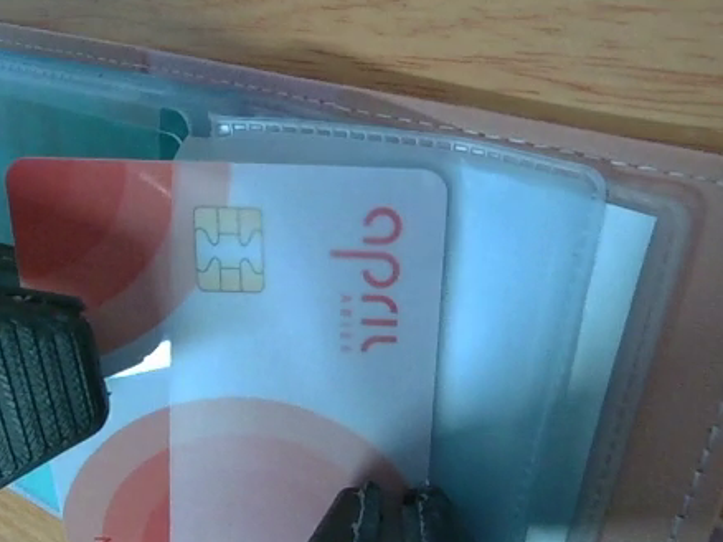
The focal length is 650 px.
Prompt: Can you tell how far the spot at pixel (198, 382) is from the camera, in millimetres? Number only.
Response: 89

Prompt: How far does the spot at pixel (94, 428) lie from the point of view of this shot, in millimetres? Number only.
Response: 77

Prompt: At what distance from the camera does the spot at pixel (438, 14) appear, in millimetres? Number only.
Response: 81

